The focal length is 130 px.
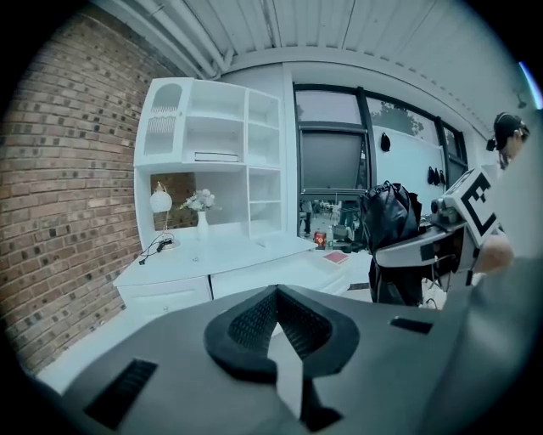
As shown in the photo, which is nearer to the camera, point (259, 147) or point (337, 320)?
point (337, 320)

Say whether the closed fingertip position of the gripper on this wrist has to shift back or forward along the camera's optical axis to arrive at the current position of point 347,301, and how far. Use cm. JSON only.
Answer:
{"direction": "back", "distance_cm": 4.0}

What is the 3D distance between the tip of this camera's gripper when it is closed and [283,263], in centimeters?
57.4

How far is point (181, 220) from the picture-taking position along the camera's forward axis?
1.12m

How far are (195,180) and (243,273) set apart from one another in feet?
3.82

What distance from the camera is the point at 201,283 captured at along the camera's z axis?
43.6 centimetres

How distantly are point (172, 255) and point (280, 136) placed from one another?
1068 millimetres

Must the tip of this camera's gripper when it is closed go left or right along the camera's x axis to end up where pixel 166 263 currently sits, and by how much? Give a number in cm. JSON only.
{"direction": "left", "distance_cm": 50.6}

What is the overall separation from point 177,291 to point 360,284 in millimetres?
1641

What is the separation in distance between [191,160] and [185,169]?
0.536 feet

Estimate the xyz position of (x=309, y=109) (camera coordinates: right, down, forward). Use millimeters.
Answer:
(431, -1357, 1263)

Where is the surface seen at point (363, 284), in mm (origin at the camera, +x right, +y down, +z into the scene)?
(1018, 740, 1199)

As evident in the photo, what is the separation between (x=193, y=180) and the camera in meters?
1.24

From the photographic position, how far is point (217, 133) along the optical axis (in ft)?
2.85

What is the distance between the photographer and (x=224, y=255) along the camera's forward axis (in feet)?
1.97

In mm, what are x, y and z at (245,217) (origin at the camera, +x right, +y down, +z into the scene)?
(-209, -17, 924)

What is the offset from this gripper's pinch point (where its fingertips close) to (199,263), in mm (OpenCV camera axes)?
(-334, 142, 391)

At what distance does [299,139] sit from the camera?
4.366ft

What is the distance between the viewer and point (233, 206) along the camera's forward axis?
112.7cm

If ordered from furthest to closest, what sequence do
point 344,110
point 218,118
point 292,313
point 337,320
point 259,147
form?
point 344,110 → point 259,147 → point 218,118 → point 292,313 → point 337,320

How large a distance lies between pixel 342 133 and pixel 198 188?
1744mm

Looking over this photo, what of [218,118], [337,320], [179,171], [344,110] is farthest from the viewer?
[344,110]

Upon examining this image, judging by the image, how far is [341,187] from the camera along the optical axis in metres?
1.42

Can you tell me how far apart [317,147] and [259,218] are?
1.09 metres

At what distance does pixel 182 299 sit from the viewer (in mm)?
401

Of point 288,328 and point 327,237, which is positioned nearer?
point 288,328
